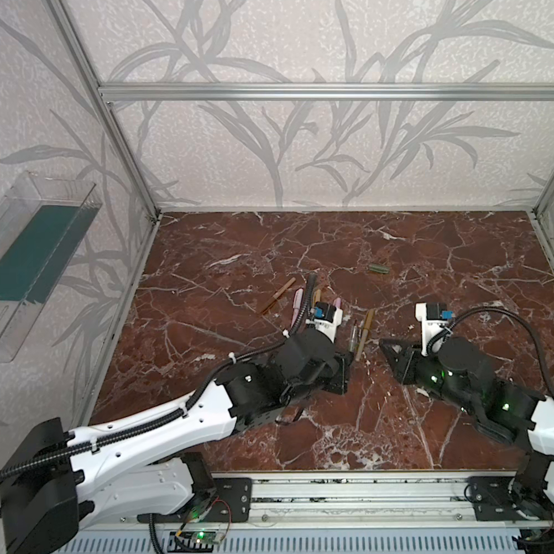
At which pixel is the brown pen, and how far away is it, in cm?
(289, 282), 107.1 cm
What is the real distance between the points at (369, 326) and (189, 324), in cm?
43.7
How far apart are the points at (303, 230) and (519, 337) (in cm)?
63.3
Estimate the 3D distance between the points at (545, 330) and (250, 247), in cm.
78.9
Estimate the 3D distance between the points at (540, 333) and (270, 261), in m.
0.705
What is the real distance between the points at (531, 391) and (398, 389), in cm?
35.0
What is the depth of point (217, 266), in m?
1.109
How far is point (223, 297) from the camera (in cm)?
104.6
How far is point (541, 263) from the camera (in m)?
1.116
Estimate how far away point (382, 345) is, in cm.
76.8
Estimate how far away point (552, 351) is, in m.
0.949
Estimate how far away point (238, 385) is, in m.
0.552
